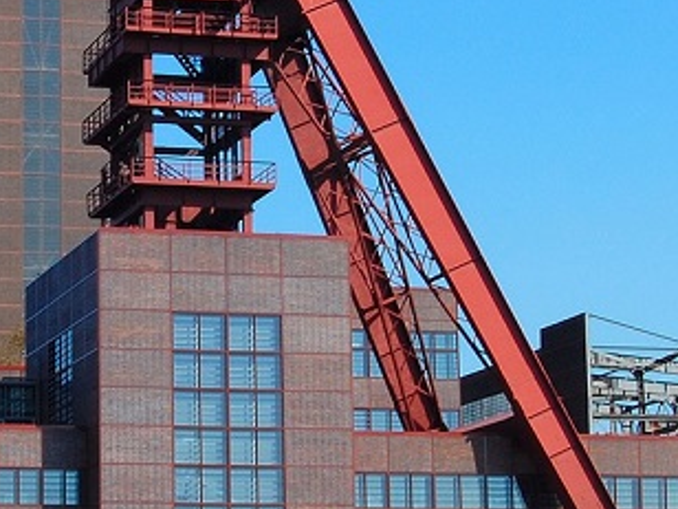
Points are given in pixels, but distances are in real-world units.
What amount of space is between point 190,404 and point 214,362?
1624mm

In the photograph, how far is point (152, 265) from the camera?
7550cm

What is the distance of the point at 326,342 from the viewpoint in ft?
254

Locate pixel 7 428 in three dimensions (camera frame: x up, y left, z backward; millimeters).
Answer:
(-5881, 11175, -76345)

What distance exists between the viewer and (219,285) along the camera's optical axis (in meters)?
76.2

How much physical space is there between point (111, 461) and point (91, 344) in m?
4.10

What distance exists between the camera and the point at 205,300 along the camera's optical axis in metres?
76.1

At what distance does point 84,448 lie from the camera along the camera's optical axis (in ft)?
252

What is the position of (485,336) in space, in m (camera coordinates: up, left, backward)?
(-2.80, -5.01, -78.80)

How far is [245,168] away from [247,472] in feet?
34.9

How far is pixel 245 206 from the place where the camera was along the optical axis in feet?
261

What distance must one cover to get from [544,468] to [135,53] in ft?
66.7

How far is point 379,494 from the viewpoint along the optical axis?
3127 inches

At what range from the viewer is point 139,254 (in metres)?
75.4

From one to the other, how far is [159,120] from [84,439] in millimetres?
11532

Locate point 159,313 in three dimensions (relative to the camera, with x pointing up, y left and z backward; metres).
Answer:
(-1.98, 5.96, -75.53)

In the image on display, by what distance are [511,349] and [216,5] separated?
1574 cm

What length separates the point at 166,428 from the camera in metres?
75.5
